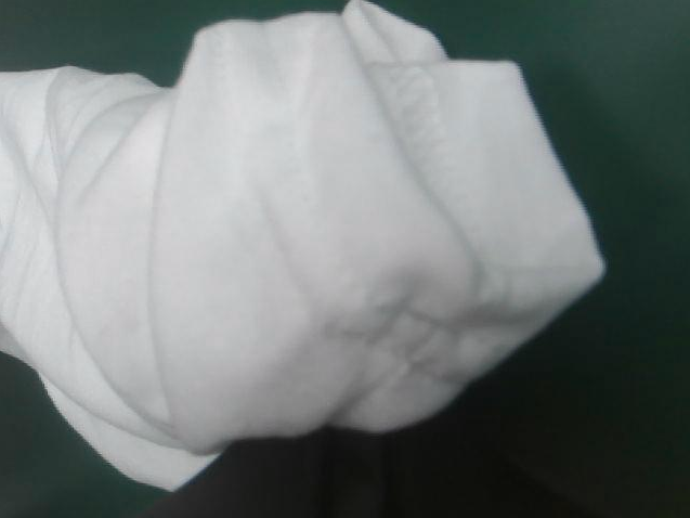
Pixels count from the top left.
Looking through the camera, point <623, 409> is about 9 cm away.
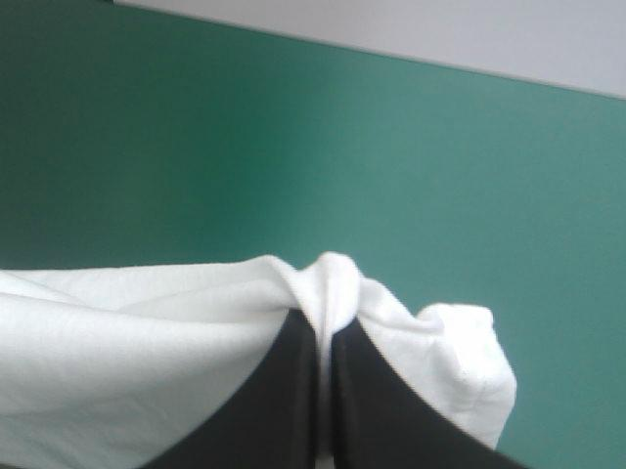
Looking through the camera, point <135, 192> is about 54 cm away.
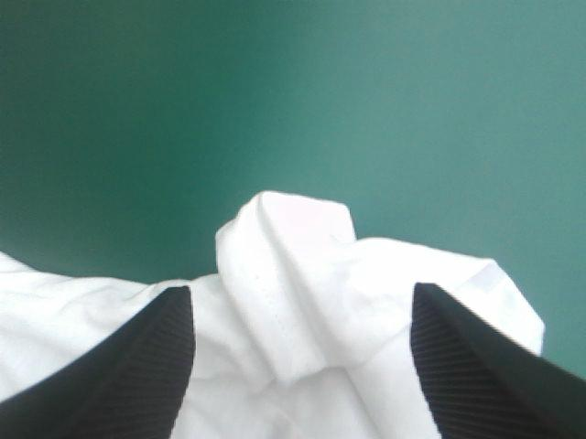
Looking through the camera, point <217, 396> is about 19 cm away.
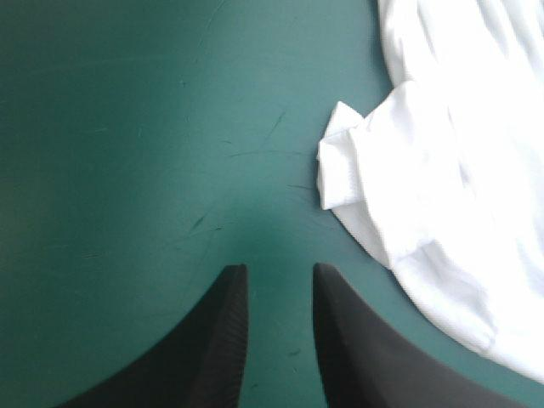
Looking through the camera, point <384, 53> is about 27 cm away.
